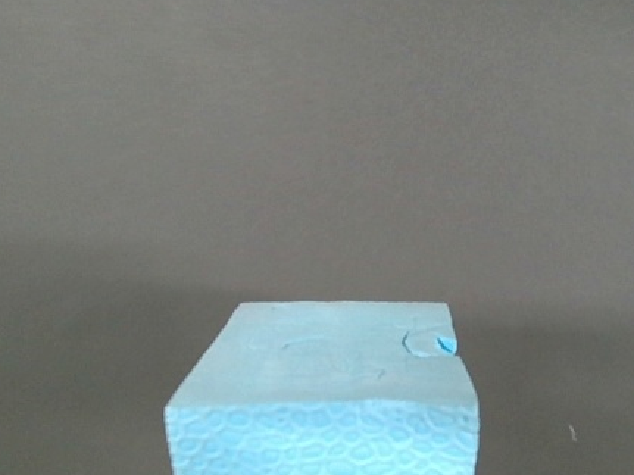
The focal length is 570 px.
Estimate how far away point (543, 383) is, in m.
0.318
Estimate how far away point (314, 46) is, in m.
0.286
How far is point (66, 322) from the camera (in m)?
0.315
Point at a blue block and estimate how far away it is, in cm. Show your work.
Position in the image: (321, 425)
Endpoints: (172, 466), (474, 466)
Span in pixels = 474 - 172 = 302 px
Physical span ~ 5.8 cm
Distance = focal length * physical span / span in pixels = 570 * 5.8 / 302 = 10.9 cm
